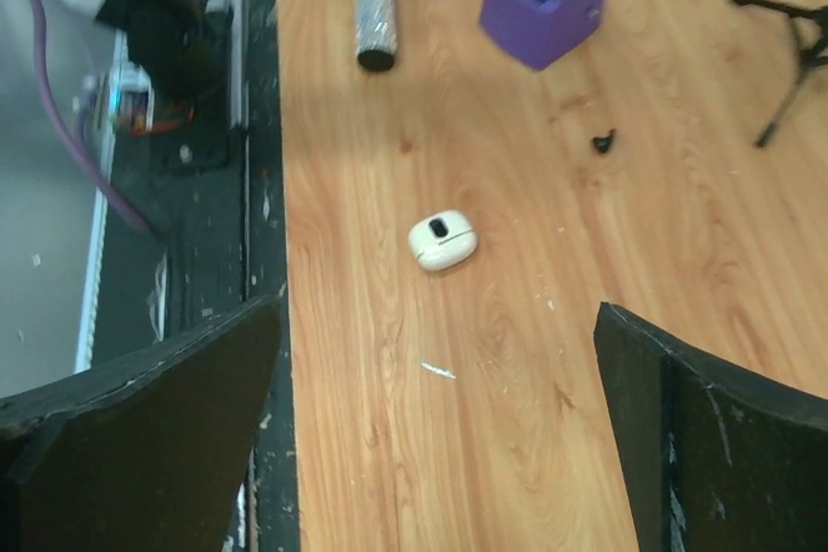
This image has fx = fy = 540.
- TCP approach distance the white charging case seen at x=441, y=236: 0.206 m.
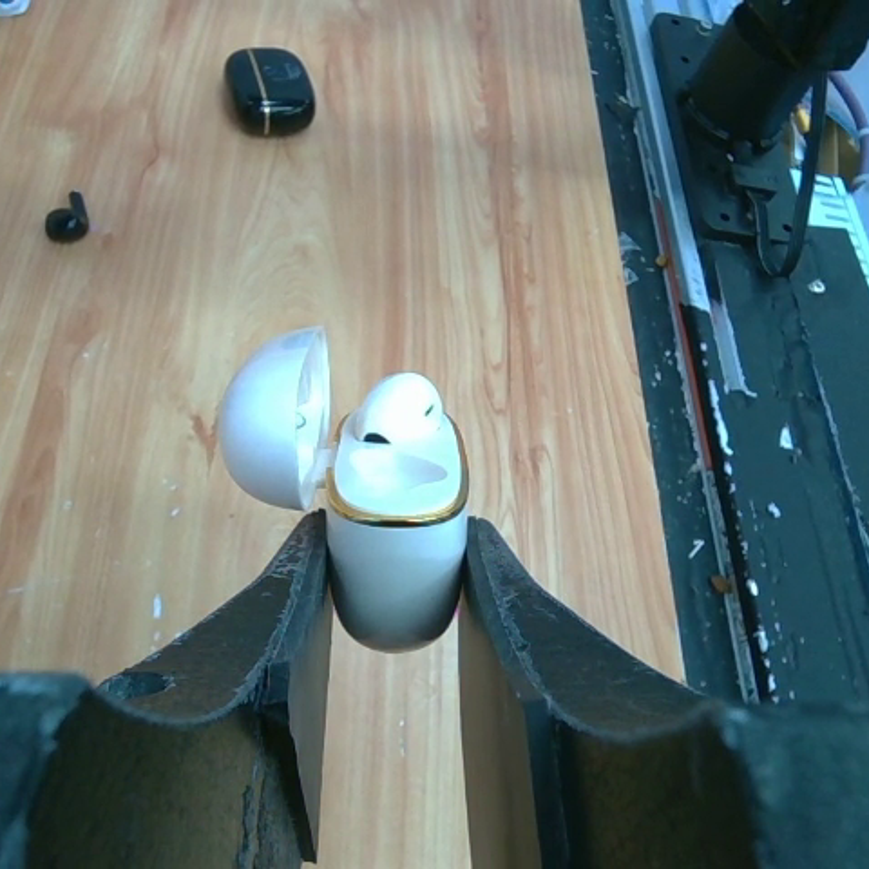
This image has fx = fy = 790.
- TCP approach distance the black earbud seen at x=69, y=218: 0.218 m.
